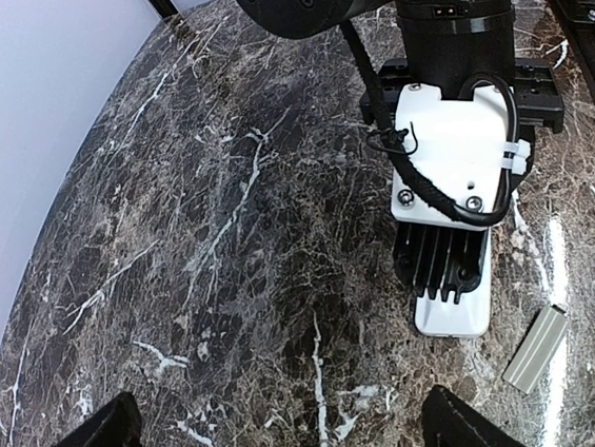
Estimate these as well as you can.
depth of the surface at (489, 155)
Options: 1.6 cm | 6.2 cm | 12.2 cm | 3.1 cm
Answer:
12.2 cm
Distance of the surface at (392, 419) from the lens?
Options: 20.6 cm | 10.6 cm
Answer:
20.6 cm
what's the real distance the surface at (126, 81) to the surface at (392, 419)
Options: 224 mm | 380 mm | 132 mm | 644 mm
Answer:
644 mm
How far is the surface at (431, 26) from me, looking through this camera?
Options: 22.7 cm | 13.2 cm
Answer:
13.2 cm
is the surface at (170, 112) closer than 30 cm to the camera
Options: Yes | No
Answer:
No
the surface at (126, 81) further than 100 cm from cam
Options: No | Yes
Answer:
No
